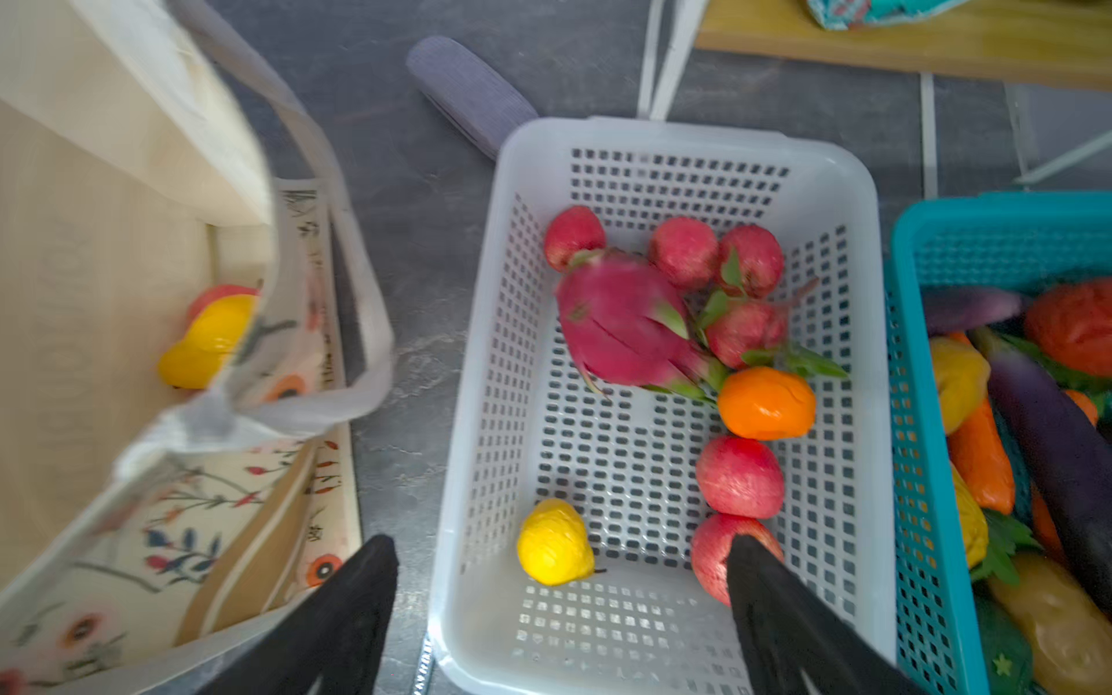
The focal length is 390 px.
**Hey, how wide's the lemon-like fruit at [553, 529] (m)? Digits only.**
0.052

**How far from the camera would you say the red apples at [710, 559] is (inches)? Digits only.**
10.8

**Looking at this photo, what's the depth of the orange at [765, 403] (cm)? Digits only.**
26.1

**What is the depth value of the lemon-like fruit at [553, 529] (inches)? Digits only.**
11.0

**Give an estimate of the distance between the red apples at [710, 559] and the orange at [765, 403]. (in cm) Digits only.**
11.0

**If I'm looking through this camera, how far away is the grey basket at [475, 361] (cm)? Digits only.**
25.5

